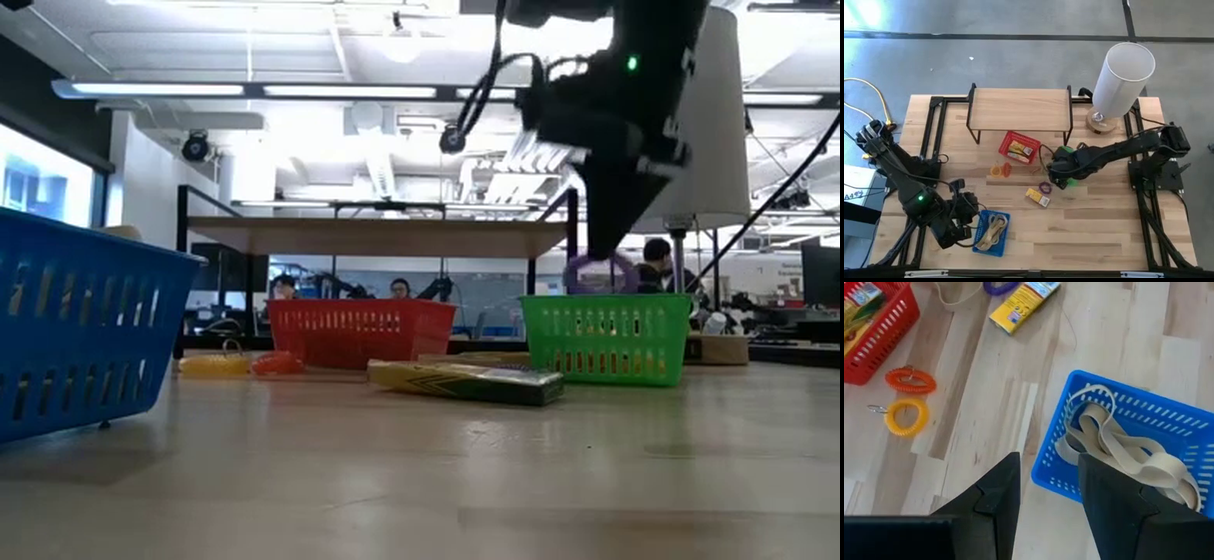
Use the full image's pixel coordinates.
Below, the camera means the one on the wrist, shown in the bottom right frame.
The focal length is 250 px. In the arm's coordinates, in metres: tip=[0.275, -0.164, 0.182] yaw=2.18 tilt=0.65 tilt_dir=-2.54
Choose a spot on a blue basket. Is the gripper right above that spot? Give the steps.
Blue basket: pixel (1208, 429)
Going straight down, the gripper lands at: (1036, 483)
Gap right in the image ≈ 0.162 m
Gap up in the image ≈ 0.048 m
Image right, in the arm's axes = (cos(yaw), sin(yaw)) = (cos(2.18), sin(2.18)) = (-0.572, 0.820)
Image up, in the arm's axes = (-sin(yaw), cos(yaw)) = (-0.820, -0.572)
Move = gap right * image right + gap up * image up = 0.162 * (-0.572, 0.820) + 0.048 * (-0.820, -0.572) = (-0.132, 0.105) m
New position = tip + move = (0.275, -0.164) + (-0.132, 0.105) = (0.143, -0.059) m
Distance to move = sqrt((-0.132)^2 + 0.105^2) = 0.169 m
Lined up (within 0.02 m)? 0.169 >= 0.02, so no
